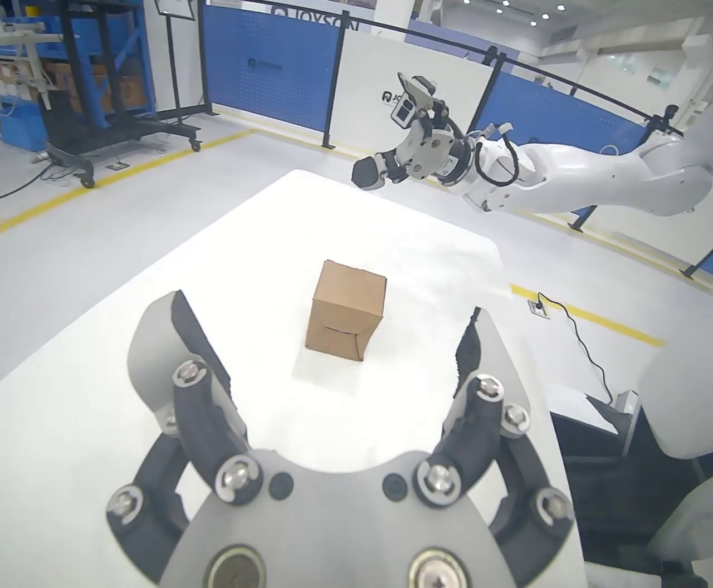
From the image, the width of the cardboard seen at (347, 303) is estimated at 76 millimetres.
